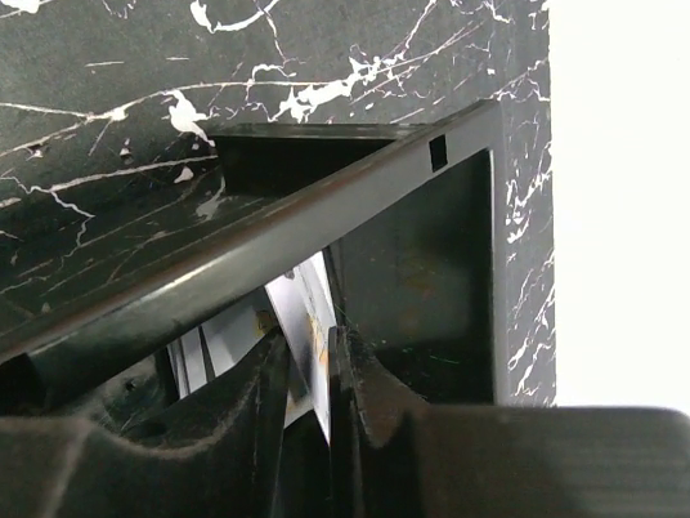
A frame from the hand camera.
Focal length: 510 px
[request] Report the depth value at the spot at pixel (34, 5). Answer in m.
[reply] approximately 0.117 meters
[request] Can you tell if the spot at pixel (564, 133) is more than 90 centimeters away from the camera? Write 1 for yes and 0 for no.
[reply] 0
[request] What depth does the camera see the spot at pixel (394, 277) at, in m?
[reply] approximately 0.173 meters
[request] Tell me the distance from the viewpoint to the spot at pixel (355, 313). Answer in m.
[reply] approximately 0.194 meters
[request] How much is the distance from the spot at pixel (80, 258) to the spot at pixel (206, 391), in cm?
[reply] approximately 4.0 centimeters
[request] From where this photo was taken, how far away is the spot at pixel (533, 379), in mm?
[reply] approximately 447 millimeters
